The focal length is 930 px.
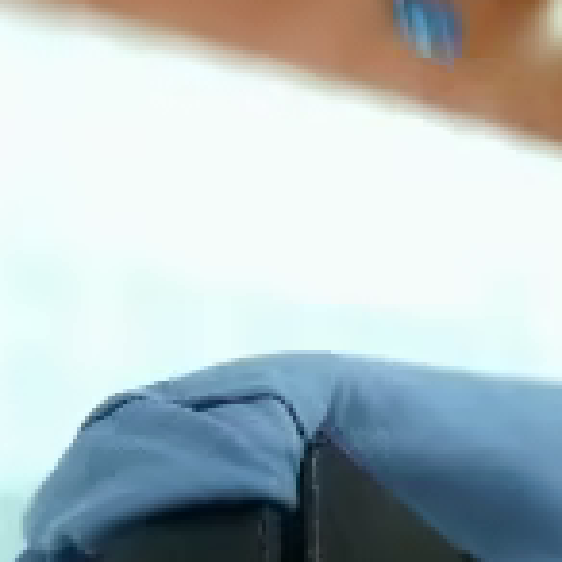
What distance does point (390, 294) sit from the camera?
27.62 inches

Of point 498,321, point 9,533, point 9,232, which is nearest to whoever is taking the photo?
point 9,533

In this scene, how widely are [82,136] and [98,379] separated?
19.7 centimetres

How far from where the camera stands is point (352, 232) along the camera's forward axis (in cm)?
72.2

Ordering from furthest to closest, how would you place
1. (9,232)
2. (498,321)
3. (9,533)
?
(498,321) → (9,232) → (9,533)

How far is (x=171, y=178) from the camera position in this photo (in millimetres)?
668

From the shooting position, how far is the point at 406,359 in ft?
2.194

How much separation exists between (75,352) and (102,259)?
2.99 inches

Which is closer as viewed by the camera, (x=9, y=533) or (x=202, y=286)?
(x=9, y=533)

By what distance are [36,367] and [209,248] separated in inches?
6.46

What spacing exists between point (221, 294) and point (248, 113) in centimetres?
19.2

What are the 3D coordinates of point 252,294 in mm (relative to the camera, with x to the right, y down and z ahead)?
(-20, 9, 636)

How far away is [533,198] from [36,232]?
1.573 ft

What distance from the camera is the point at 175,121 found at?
0.706m

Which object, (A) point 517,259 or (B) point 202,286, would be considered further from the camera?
(A) point 517,259

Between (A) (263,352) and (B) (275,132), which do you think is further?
(B) (275,132)

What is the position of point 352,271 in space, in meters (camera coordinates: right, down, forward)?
(0.054, -0.007, 0.696)

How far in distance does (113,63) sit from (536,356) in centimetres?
40.3

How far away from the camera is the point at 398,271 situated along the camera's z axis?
2.363 ft

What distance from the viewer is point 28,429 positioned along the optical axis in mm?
501

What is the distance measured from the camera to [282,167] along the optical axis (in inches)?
28.76

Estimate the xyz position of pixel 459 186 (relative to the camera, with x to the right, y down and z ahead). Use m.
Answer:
(0.159, -0.084, 0.820)

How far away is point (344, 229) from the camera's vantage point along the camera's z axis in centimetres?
72.1
